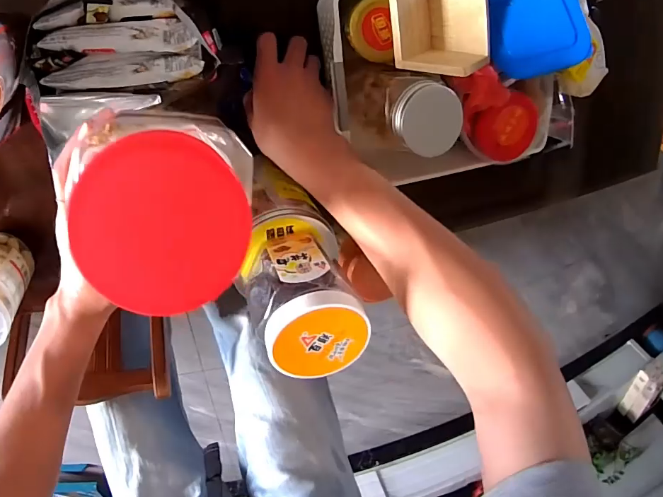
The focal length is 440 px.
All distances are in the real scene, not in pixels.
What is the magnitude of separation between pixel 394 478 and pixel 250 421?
1.548m

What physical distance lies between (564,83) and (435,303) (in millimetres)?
472

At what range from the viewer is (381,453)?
216.3 cm

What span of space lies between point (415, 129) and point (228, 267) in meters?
0.212

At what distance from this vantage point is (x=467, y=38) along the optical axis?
38.1 centimetres

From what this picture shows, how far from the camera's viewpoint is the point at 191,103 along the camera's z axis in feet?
1.225

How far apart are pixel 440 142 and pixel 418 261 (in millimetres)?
114

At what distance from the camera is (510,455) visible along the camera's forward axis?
23.9 centimetres

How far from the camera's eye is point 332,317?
0.289m

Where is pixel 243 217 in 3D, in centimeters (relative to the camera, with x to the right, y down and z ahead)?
(-4.2, -1.5, 20.4)

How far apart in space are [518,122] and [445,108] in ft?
0.524

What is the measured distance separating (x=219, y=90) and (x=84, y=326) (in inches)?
10.49

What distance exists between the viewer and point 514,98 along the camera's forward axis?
442 millimetres

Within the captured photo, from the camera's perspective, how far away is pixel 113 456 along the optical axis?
599 millimetres

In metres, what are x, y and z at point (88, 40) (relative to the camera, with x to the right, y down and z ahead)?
(-0.219, -0.189, 0.322)

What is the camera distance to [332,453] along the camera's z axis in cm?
58.7

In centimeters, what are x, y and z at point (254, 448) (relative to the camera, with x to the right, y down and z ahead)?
(-10.1, 30.4, 60.1)

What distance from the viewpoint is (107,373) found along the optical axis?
622 millimetres
